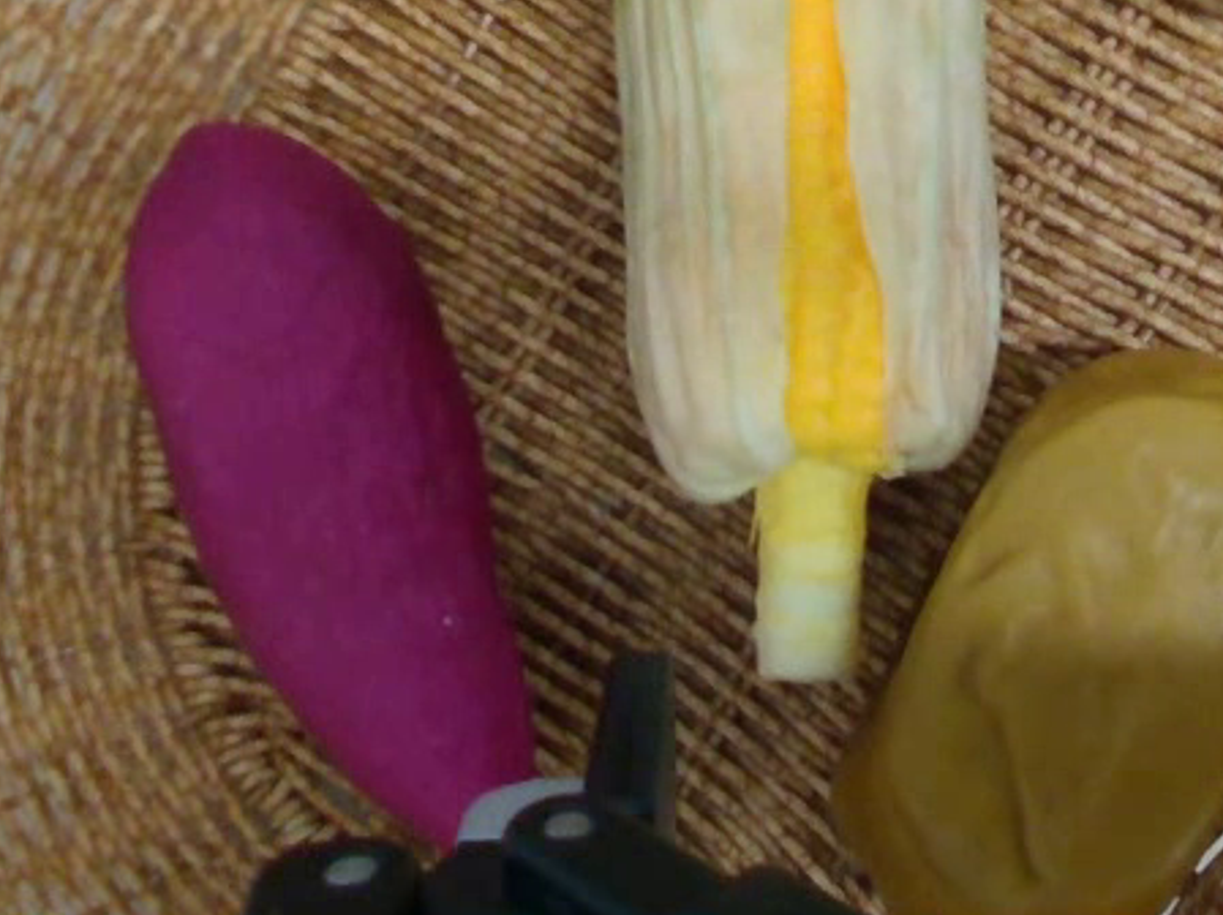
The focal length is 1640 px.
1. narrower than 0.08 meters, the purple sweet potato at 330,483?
Yep
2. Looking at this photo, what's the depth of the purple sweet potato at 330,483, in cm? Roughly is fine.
24
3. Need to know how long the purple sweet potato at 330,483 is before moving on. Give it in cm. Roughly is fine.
11
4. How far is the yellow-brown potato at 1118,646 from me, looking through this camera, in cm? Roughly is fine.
21
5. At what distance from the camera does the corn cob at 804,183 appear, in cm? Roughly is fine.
22
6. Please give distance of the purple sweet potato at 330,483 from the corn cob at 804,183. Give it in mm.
80
